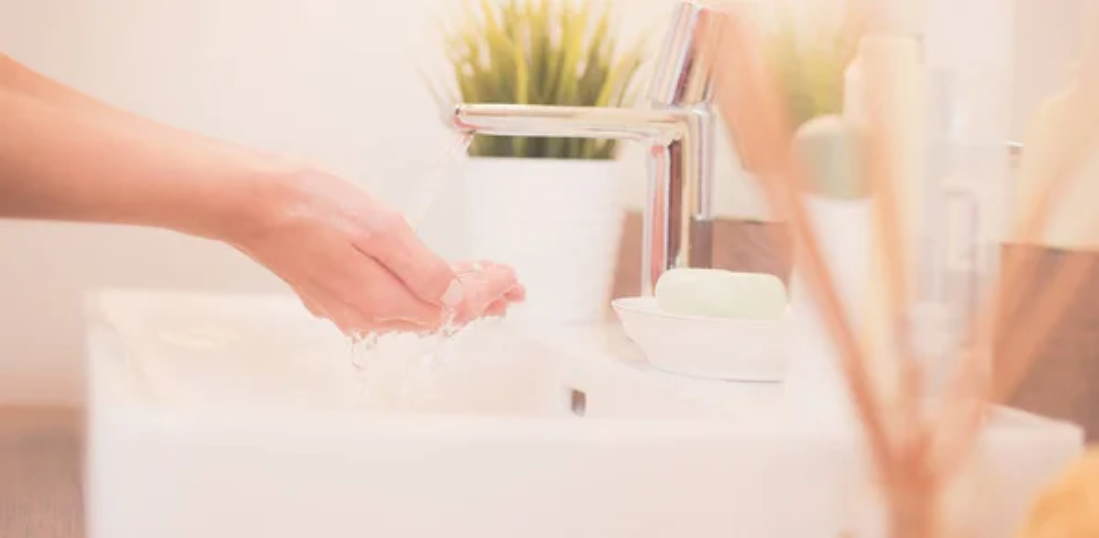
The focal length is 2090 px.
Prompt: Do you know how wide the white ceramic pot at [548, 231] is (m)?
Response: around 0.14 meters

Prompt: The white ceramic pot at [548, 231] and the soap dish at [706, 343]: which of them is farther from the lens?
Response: the white ceramic pot

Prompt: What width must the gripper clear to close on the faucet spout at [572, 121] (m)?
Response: around 0.02 meters

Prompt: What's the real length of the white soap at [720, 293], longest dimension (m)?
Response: around 0.08 meters

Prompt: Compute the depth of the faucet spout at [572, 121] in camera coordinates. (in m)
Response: around 1.52 meters

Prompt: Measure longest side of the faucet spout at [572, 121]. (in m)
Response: around 0.17 meters

